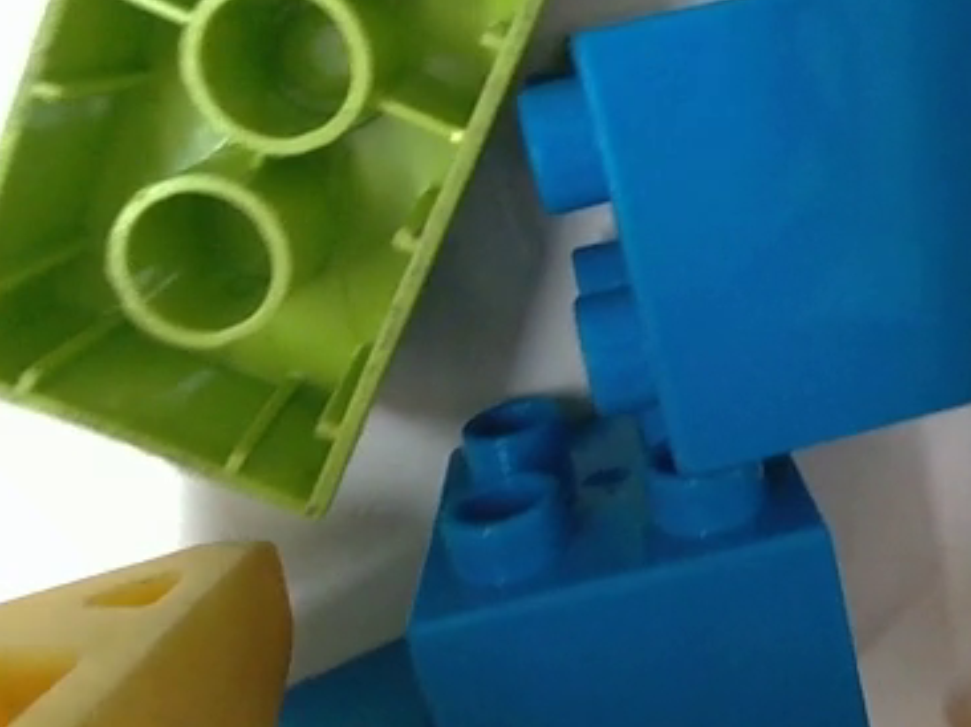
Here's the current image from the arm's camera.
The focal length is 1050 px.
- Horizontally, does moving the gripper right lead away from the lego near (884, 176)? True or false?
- false
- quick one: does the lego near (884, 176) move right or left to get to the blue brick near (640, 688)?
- left
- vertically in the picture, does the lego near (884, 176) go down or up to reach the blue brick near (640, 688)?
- down
